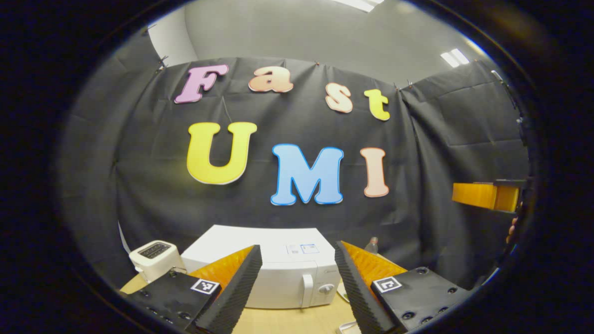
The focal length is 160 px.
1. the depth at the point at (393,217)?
77.0 centimetres
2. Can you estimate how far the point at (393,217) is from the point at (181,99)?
143.8 centimetres
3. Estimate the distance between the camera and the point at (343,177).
78.6 centimetres
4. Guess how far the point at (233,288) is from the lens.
6.4 centimetres
